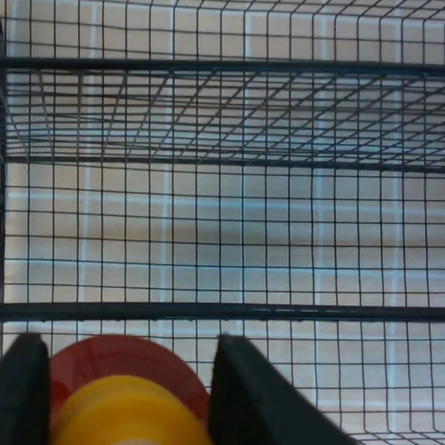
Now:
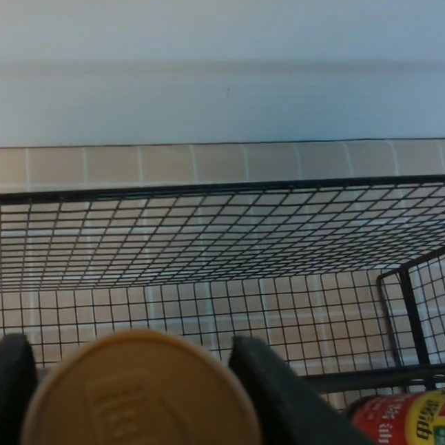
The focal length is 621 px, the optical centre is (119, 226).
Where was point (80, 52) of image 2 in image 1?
out of view
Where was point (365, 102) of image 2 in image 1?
out of view
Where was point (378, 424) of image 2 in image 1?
out of view
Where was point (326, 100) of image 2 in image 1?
out of view
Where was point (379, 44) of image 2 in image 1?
out of view
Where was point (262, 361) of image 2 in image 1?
on the gripper
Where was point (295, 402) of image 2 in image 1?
on the gripper
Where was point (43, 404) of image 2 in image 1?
on the gripper
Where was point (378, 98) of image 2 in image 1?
out of view
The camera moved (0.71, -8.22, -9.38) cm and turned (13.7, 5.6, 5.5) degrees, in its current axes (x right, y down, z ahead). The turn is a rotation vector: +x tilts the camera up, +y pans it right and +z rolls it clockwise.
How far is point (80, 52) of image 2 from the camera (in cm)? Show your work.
Match in image 1: out of view, so can't triangulate
Estimated depth: about 39.1 cm
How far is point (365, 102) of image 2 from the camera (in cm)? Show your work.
Match in image 1: out of view, so can't triangulate
Estimated depth: about 50.5 cm
